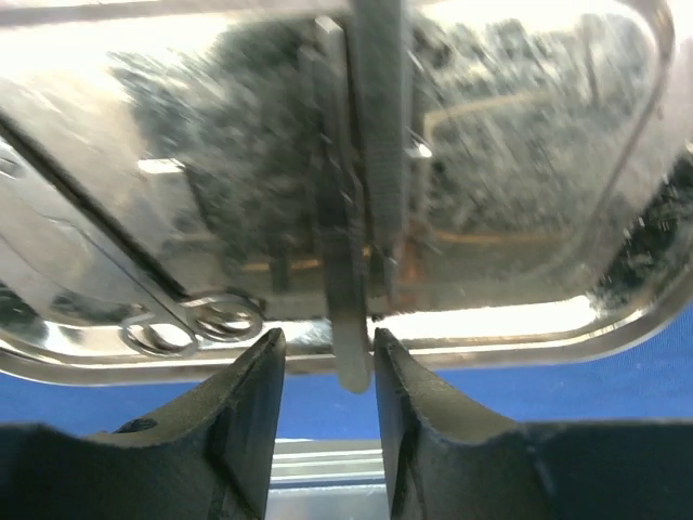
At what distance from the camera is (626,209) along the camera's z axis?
0.383 ft

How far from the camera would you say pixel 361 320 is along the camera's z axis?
144 millimetres

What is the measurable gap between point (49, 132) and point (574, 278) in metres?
0.154

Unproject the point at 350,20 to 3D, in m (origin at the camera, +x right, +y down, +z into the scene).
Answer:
(-0.001, -0.046, 0.079)

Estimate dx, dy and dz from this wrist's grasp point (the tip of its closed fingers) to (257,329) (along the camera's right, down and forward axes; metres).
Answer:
(-0.027, 0.000, 0.007)

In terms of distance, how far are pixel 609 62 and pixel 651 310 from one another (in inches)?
3.84

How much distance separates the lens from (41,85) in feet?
0.287

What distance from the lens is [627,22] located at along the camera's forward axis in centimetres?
8.1

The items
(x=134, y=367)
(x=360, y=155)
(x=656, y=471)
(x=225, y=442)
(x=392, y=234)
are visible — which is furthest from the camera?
(x=134, y=367)

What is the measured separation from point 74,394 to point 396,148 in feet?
0.628

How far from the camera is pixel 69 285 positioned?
137 millimetres

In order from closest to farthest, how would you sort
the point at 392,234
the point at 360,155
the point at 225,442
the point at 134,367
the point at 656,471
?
the point at 656,471 → the point at 225,442 → the point at 360,155 → the point at 392,234 → the point at 134,367

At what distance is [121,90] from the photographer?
8.8cm

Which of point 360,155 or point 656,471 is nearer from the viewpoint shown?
point 656,471

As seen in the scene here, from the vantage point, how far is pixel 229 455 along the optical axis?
0.074m

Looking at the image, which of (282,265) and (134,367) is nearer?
(282,265)

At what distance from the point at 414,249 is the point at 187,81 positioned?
0.074m

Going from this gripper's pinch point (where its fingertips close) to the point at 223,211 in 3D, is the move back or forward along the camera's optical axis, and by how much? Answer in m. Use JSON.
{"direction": "back", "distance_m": 0.034}

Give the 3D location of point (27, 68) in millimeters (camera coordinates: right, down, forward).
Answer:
(-66, -40, 85)

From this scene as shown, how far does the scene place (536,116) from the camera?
0.095 metres

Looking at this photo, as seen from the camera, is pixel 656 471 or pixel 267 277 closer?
pixel 656 471

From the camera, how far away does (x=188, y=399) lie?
87 mm

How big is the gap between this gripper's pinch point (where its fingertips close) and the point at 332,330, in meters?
0.001

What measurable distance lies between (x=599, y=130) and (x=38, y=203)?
0.142 m

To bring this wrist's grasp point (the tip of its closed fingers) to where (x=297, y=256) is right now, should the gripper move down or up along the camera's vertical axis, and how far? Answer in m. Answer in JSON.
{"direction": "up", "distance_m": 0.027}

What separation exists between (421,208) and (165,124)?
66mm

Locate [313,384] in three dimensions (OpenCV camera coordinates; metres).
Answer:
(-0.018, 0.055, 0.191)
